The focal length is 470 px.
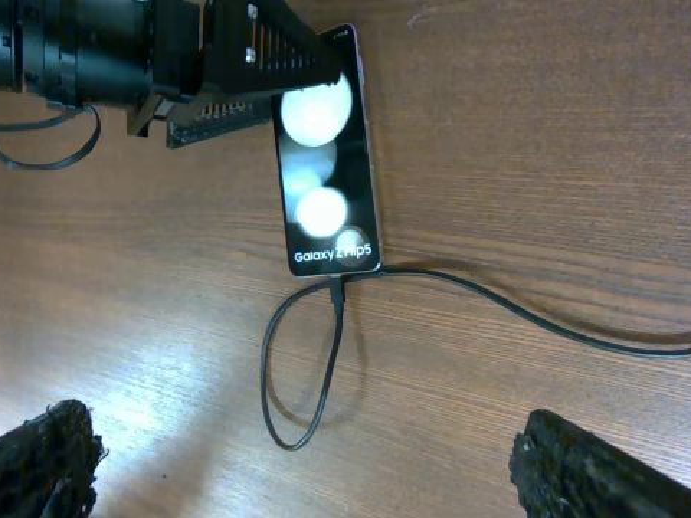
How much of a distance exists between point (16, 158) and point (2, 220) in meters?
0.079

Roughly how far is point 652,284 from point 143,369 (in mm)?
403

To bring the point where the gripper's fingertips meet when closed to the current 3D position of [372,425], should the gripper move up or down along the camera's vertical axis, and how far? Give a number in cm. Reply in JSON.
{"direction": "down", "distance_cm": 8.3}

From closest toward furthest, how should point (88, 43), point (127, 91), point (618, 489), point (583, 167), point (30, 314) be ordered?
point (618, 489)
point (88, 43)
point (127, 91)
point (583, 167)
point (30, 314)

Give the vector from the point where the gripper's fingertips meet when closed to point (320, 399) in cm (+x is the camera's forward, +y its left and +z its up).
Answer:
(25.2, 1.2, -7.0)

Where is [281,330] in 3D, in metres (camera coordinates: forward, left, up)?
(0.359, 0.050, -0.055)

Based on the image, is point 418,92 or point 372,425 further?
point 372,425

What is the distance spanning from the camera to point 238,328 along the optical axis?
0.377m

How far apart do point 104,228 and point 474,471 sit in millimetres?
382

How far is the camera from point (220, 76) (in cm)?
21.1

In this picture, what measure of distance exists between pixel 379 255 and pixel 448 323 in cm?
6.1

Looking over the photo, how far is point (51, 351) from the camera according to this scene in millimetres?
493

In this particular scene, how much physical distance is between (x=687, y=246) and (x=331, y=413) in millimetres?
240

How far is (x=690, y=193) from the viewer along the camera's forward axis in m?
0.247

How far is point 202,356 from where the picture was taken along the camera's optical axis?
1.300ft

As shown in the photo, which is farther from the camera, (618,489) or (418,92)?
(418,92)

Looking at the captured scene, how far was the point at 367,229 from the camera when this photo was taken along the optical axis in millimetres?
312

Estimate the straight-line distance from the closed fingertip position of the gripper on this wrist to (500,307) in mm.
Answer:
219

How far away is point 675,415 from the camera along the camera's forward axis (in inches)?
10.11

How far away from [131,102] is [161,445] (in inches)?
12.78

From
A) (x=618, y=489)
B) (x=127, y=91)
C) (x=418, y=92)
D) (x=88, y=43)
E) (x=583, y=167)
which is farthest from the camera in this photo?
(x=418, y=92)

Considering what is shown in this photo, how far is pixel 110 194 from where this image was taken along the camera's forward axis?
43.3 cm

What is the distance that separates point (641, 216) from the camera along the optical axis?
0.257 m

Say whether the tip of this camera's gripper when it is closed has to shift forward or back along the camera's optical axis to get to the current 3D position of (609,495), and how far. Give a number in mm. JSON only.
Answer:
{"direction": "back", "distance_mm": 23}

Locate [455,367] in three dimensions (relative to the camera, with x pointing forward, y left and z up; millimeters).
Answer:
(304, -69, -69)

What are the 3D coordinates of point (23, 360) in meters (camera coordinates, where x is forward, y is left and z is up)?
(0.518, 0.378, -0.119)
